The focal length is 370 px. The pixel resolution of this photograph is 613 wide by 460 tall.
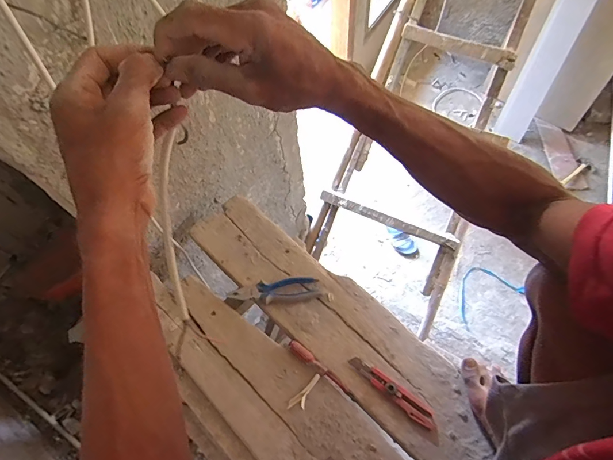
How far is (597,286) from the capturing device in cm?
26.2

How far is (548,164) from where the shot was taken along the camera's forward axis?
90.65 inches

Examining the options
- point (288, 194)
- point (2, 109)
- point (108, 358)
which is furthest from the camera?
point (288, 194)

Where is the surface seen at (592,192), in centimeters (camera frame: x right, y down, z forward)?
(170.2, -22.1, 219.2)

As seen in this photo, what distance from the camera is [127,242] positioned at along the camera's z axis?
249 millimetres

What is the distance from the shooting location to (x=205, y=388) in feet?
2.262

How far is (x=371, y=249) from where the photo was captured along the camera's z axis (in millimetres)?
2062

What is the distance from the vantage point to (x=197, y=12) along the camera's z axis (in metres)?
0.242

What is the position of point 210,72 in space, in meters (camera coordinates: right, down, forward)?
(-0.073, -0.120, 0.280)

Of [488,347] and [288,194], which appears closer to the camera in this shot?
[288,194]

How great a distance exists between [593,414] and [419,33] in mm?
1471

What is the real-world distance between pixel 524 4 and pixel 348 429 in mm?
1592

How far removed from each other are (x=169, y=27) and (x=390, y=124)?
0.613 ft

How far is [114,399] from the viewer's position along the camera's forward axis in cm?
24.0

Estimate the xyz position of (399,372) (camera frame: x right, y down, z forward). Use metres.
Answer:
(0.174, 0.267, 0.686)

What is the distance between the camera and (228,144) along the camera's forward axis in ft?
3.163

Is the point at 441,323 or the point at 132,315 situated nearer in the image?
the point at 132,315

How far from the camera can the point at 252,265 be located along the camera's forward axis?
2.681ft

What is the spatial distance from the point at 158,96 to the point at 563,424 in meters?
0.476

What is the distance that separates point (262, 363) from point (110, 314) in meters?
0.511

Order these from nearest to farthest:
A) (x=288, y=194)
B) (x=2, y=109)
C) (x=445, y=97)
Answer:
(x=2, y=109), (x=288, y=194), (x=445, y=97)

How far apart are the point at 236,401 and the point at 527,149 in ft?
8.156

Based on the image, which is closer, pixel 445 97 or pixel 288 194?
pixel 288 194
